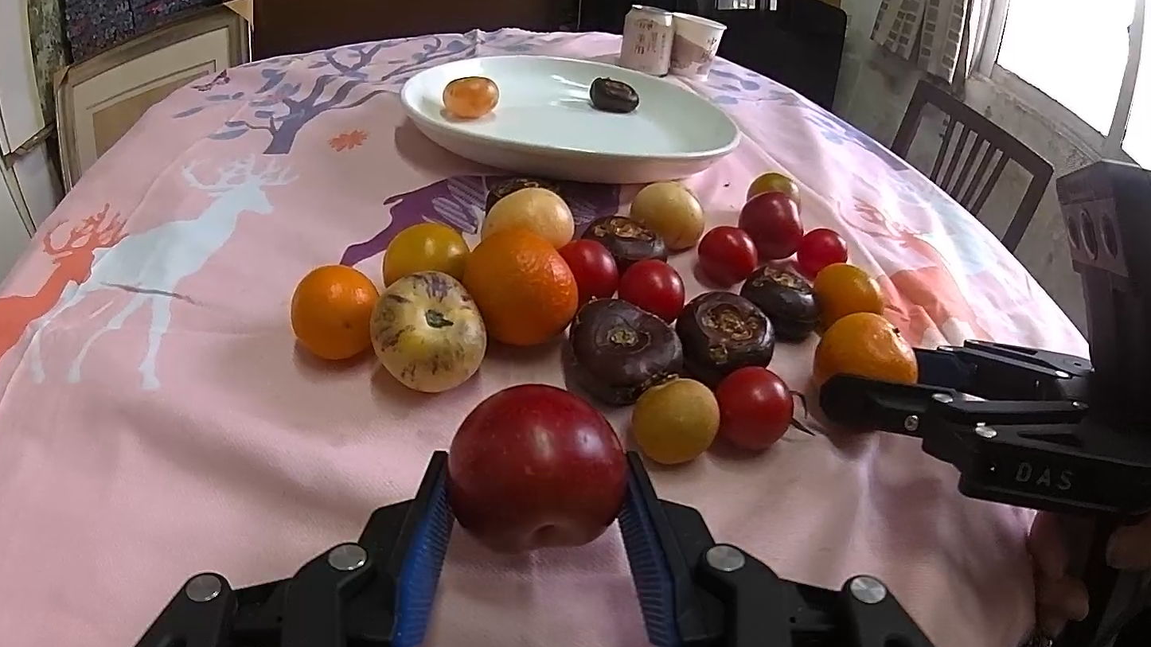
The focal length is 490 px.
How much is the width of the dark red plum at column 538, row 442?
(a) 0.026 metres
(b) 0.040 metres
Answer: b
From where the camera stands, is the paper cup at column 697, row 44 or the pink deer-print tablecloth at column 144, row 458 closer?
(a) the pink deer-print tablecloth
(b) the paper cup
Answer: a
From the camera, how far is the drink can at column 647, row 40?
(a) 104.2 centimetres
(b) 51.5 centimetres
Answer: b
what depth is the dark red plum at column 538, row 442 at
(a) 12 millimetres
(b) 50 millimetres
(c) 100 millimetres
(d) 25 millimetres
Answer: c
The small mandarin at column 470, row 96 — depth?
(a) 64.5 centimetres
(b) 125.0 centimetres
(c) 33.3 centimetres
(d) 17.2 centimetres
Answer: c
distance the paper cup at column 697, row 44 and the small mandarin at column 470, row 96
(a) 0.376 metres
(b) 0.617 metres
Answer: a
